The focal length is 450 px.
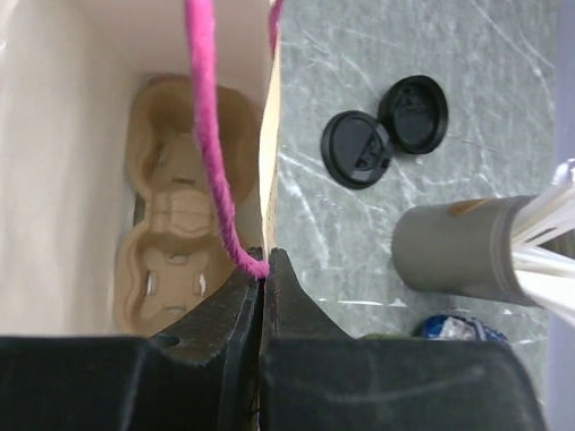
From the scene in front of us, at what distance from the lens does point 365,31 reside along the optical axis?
529mm

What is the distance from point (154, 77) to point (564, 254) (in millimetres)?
425

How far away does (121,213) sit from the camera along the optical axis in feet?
1.11

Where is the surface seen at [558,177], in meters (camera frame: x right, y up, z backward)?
(0.225, 0.032, -0.369)

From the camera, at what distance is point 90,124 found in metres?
0.29

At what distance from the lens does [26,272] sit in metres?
0.23

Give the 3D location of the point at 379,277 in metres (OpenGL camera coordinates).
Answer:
(0.106, -0.071, -0.521)

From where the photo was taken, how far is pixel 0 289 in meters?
0.21

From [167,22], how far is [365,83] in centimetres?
29.8

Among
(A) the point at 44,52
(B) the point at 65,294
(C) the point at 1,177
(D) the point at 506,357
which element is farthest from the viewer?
(B) the point at 65,294

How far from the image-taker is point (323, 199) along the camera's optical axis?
49.0 centimetres

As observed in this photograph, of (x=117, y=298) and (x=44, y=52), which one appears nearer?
(x=44, y=52)

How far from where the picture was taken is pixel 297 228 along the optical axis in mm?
474

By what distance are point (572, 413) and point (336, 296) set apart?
0.41 metres

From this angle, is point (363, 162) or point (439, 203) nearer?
point (363, 162)

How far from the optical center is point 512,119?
0.65 metres

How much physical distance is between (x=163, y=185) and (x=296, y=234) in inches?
6.55
